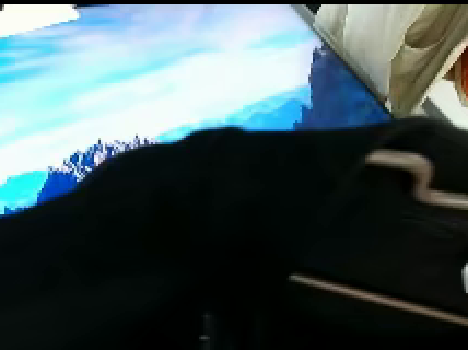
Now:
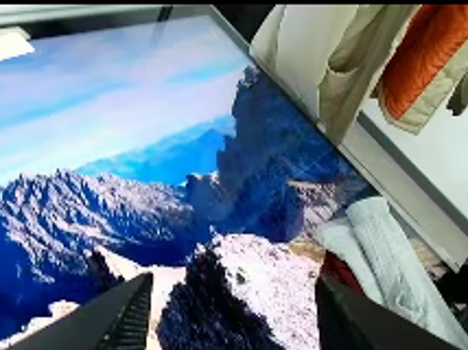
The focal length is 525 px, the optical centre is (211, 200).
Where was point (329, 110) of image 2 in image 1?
[399, 87]
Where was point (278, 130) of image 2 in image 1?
[348, 105]
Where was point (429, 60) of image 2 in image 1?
out of view
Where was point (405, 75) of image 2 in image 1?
out of view
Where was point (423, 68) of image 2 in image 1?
out of view
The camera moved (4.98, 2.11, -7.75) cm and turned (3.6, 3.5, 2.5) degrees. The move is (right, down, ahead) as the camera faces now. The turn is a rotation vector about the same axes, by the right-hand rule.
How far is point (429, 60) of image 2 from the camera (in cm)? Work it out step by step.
Same point in image 1: out of view, so can't triangulate
Depth by eye ~ 104.6 cm
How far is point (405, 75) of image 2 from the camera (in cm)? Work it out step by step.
Same point in image 1: out of view, so can't triangulate
Depth by eye ~ 111.2 cm
